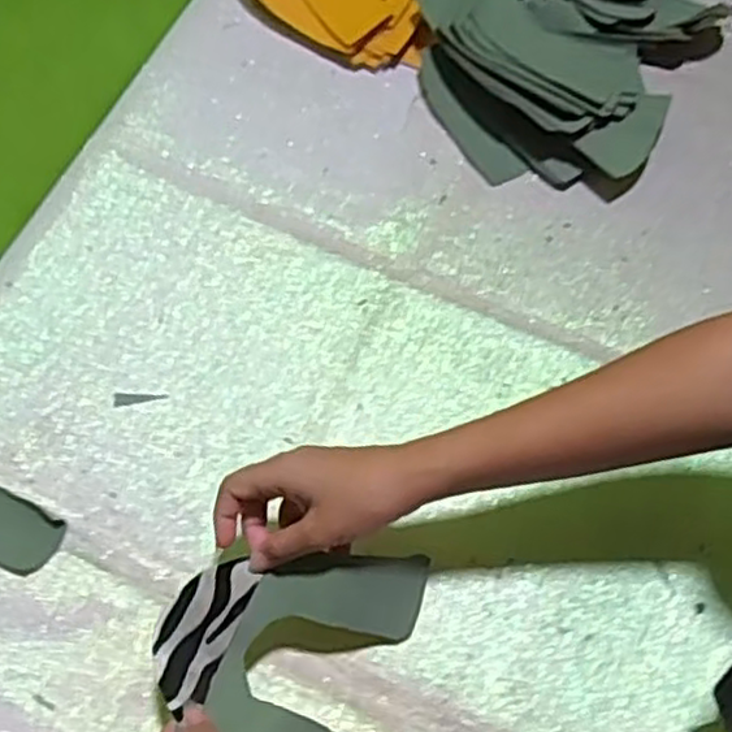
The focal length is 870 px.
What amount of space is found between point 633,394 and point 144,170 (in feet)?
1.388

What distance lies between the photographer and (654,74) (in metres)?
0.681

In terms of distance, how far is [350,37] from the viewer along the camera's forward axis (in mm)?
687

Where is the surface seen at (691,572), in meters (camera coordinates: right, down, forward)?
(0.205, 0.132, 0.529)

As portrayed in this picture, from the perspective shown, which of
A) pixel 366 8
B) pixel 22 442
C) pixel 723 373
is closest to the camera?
pixel 723 373

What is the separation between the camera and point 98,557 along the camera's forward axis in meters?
0.564

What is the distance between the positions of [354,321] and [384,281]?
0.038 m

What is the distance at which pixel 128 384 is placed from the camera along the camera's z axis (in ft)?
2.018

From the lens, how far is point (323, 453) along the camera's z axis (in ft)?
1.577

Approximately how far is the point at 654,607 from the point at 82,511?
1.233 ft

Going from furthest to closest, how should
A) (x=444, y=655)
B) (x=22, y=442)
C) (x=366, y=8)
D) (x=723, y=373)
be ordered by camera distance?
(x=366, y=8) → (x=22, y=442) → (x=444, y=655) → (x=723, y=373)

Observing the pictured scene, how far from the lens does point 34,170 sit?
2.189 ft

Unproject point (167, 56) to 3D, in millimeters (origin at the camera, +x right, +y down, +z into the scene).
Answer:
(-155, -238, 713)

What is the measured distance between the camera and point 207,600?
19.13 inches

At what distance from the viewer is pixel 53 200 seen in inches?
26.52

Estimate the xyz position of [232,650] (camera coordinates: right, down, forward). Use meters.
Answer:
(-0.076, 0.165, 0.486)

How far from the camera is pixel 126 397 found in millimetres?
611

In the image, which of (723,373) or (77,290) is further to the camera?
(77,290)

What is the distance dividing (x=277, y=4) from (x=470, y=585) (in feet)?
1.539

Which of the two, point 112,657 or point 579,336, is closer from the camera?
point 112,657

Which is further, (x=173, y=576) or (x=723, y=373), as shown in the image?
(x=173, y=576)

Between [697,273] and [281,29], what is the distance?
1.227 ft

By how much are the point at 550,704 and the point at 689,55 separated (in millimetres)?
493
